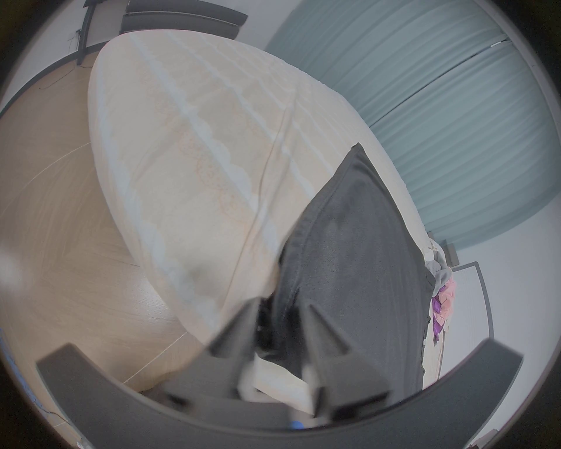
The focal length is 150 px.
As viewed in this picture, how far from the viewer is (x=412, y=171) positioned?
1.144m

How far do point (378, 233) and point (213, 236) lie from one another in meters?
0.245

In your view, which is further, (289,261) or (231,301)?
(289,261)

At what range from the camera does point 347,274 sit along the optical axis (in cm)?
14.1

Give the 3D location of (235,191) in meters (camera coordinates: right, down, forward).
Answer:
(-0.033, -0.024, 0.109)

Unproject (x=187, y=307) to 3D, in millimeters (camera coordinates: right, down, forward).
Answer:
(-58, 53, 80)

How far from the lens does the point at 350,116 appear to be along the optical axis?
60.1cm

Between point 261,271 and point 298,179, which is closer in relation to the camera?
point 261,271

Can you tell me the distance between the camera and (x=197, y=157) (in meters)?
0.101

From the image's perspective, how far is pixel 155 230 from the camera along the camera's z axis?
7.8 cm

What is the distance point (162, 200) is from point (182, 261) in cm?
4.1

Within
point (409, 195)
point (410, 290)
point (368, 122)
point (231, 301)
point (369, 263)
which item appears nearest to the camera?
point (231, 301)

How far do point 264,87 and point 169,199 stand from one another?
0.248 m

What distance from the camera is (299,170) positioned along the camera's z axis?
16.3 cm

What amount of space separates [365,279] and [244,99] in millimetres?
265

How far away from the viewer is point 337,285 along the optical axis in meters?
0.127

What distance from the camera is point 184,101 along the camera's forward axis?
10.6cm

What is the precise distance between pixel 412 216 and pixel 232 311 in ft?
2.894

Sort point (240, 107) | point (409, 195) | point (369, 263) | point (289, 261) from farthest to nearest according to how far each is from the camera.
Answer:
point (409, 195) > point (369, 263) > point (240, 107) > point (289, 261)

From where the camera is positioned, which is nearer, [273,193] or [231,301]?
[231,301]

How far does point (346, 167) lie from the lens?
0.237 meters

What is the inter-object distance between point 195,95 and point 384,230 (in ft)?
1.124

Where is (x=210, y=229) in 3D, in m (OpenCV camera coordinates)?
(-0.045, 0.003, 0.093)
